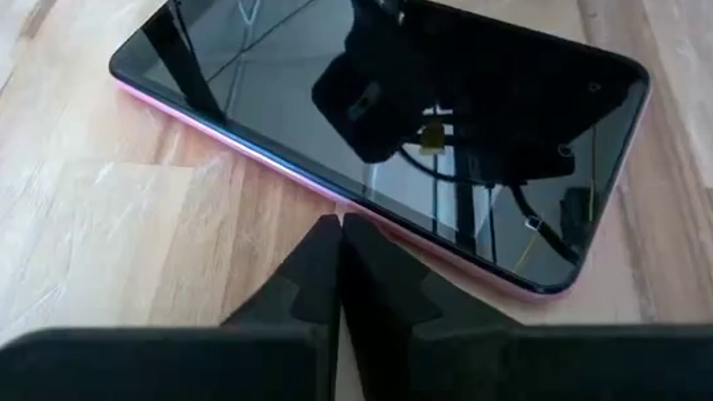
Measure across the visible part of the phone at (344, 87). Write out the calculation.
Actual size: about 15.0 cm
Opposite edges: (156, 13), (609, 191)
Size in pixels = sqrt((609 - 156)^2 + (191 - 13)^2) = 487 px
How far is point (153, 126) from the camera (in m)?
0.135
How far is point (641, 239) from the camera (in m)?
0.095
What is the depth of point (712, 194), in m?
0.096
